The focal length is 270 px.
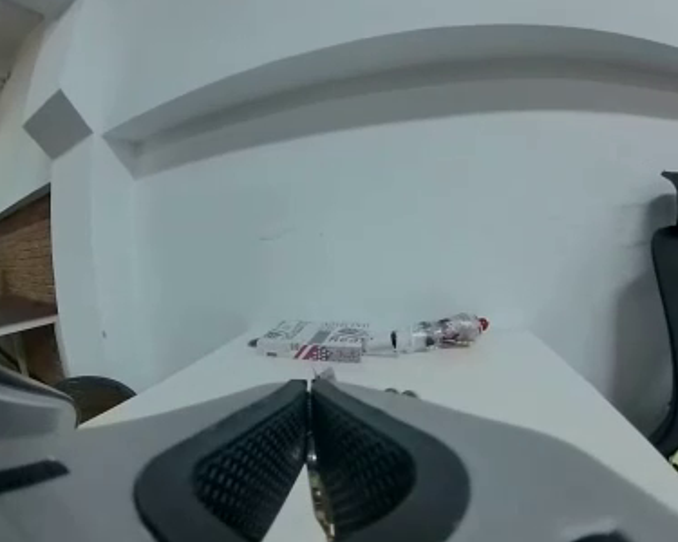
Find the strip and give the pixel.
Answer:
[315,481]

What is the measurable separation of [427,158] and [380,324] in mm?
454

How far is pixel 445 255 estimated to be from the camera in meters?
0.683

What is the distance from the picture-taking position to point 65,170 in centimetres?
74.0

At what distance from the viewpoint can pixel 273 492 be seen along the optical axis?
0.076 metres

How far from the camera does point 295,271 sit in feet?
2.545

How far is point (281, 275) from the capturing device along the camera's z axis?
788 mm

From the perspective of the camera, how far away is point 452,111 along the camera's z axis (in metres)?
0.625

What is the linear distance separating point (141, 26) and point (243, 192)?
77.7 centimetres

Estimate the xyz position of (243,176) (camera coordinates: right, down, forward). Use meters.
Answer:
(-0.292, -0.291, 0.772)

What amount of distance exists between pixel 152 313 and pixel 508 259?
1215 millimetres

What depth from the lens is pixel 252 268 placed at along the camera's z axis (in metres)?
0.805

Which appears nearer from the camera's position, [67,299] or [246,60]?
[246,60]

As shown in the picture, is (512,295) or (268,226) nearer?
(512,295)

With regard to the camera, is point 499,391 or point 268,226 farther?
point 268,226

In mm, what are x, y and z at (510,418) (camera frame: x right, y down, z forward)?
(253, 216, 349)

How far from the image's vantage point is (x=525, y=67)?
21.99 inches

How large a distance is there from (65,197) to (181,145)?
55.8 cm
